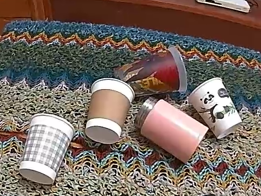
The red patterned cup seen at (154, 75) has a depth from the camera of 16.7 in.
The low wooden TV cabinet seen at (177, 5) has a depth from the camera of 48.0 in.
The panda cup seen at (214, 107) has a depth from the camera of 15.4 in.
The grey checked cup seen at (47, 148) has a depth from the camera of 13.9 in.
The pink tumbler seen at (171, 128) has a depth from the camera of 14.6 in.
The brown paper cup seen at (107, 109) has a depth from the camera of 15.1 in.
